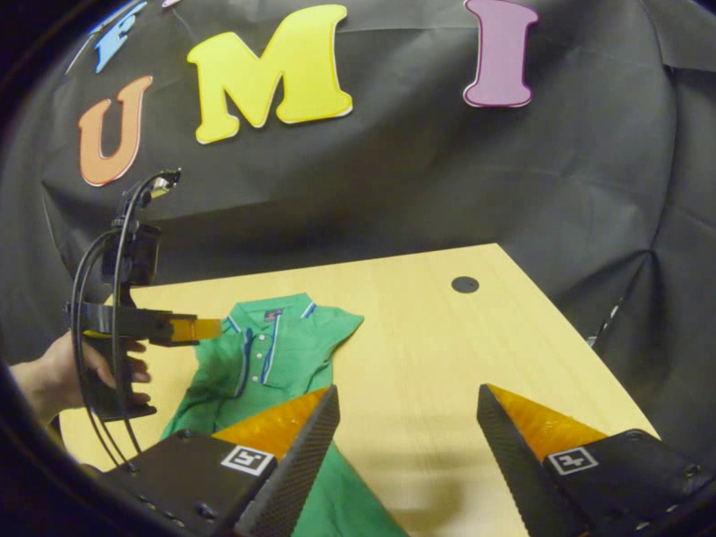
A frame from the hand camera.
From the lens, point (454, 468) is about 23.2cm away.
Relative to the camera, point (511, 98) sits at a depth of 40.3cm.
Depth-wise, point (437, 215) exceeds point (474, 322) by 16.9cm.
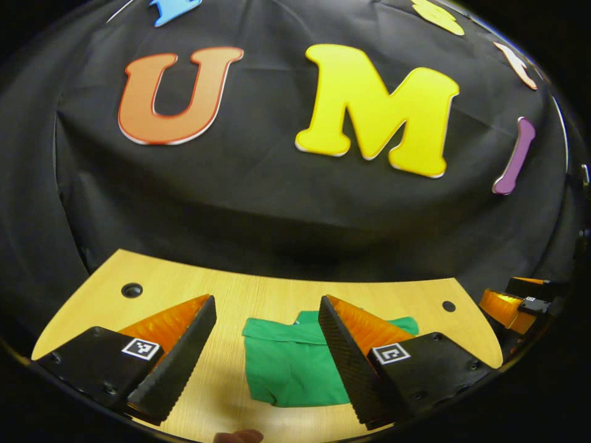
From the lens, point (383, 125) is about 32.2cm away.
Relative to the camera, point (266, 256) sits at a depth of 46.3cm.
